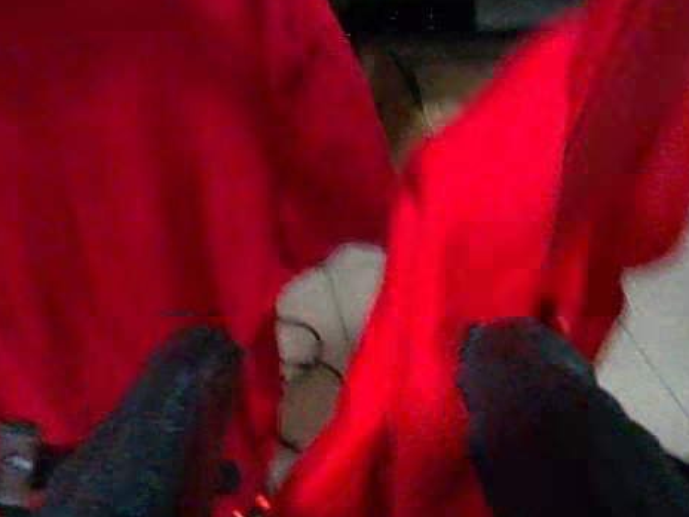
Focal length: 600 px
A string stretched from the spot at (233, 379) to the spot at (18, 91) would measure 10.5in.
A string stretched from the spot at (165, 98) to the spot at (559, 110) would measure 10.8in.
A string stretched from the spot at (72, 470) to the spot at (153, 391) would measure 0.5in.
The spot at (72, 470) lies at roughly 2.5in from the camera.
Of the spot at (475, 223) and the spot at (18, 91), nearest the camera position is the spot at (475, 223).
